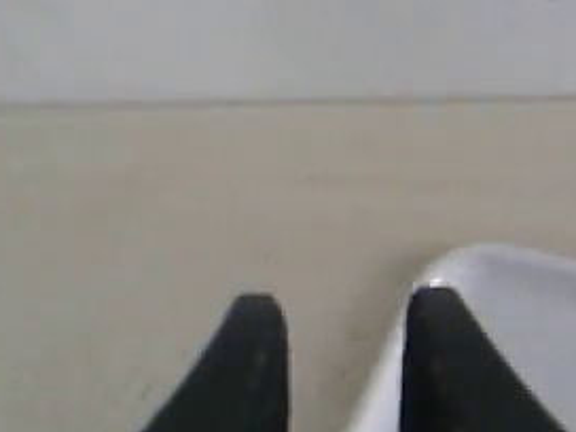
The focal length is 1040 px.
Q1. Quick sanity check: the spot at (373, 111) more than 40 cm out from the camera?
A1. yes

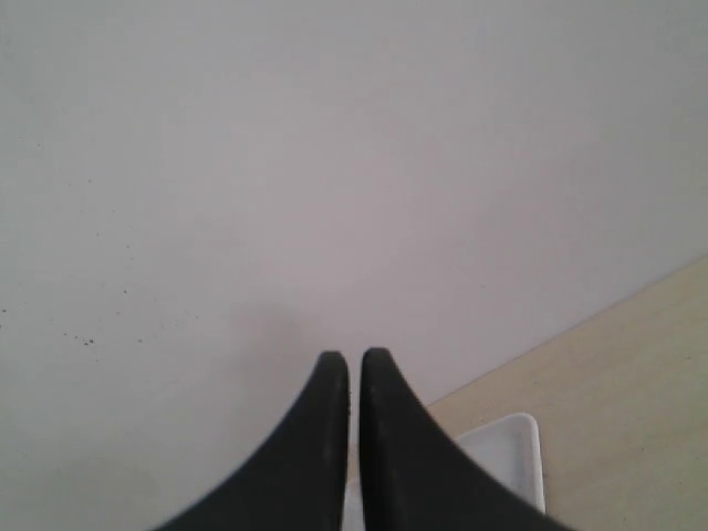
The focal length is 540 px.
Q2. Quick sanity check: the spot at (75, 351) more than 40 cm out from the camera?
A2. yes

